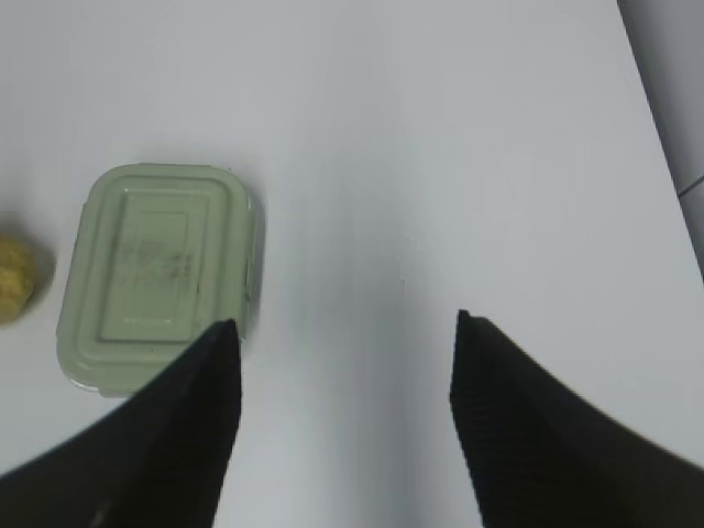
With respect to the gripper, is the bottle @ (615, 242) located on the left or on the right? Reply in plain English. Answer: This photo doesn't show any bottle.
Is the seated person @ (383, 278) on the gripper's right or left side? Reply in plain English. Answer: No seated person in view, so I can't say.
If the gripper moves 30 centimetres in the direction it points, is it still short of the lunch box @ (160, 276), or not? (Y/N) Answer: N
